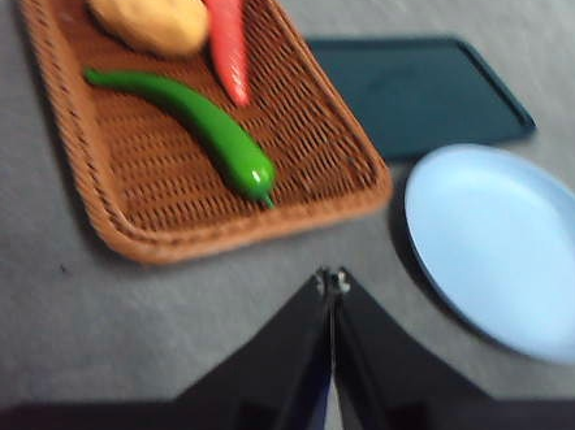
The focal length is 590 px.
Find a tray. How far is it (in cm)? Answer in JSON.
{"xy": [416, 92], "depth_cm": 58.6}
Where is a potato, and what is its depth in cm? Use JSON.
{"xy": [147, 8], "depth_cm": 43.0}
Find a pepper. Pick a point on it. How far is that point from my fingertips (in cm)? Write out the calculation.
Where the fingertips would meet: pixel (332, 287), depth ~ 13.3 cm
Pepper: pixel (223, 137), depth ~ 40.5 cm
Ahead = object depth - fingertip depth = 40.5 - 13.3 = 27.2 cm
Right of the fingertips ~ -7.5 cm
Down from the fingertips ~ -4.9 cm
Distance = sqrt(ahead**2 + right**2 + down**2) = sqrt(27.2**2 + (-7.5)**2 + (-4.9)**2) = 28.6 cm
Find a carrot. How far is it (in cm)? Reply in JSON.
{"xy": [221, 11], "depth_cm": 47.0}
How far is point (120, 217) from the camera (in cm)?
31.4
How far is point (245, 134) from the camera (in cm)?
41.3
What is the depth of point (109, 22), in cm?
44.0
